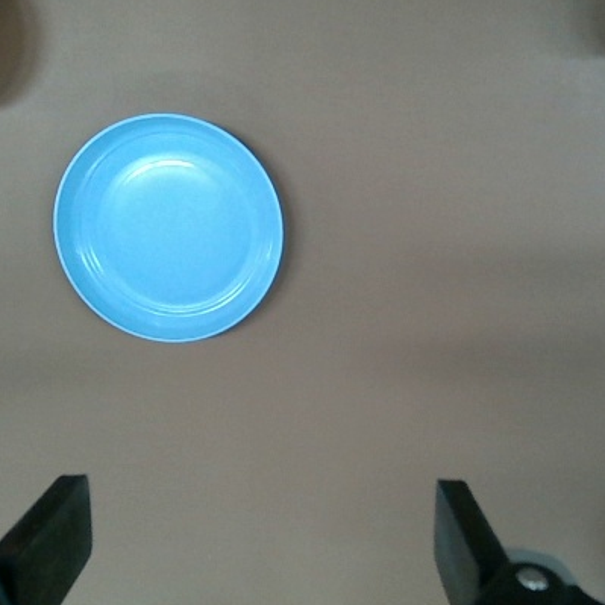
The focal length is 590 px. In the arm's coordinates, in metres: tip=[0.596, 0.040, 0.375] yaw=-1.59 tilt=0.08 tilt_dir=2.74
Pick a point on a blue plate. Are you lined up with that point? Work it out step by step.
Blue plate: at (169, 228)
Going straight down, the gripper lands at: (303, 267)
Gap right in the image ~ -0.118 m
Gap up in the image ~ 0.038 m
Image right, in the arm's axes = (cos(yaw), sin(yaw)) = (cos(-1.59), sin(-1.59)) = (-0.019, -1.000)
Image up, in the arm's axes = (-sin(yaw), cos(yaw)) = (1.000, -0.019)
Move = gap right * image right + gap up * image up = -0.118 * (-0.019, -1.000) + 0.038 * (1.000, -0.019) = (0.040, 0.117) m
Goal = tip + move = (0.596, 0.040) + (0.040, 0.117) = (0.636, 0.157) m
Length of the move = sqrt(0.040**2 + 0.117**2) = 0.124 m
Lined up (within 0.02 m)? 0.124 >= 0.02, so no
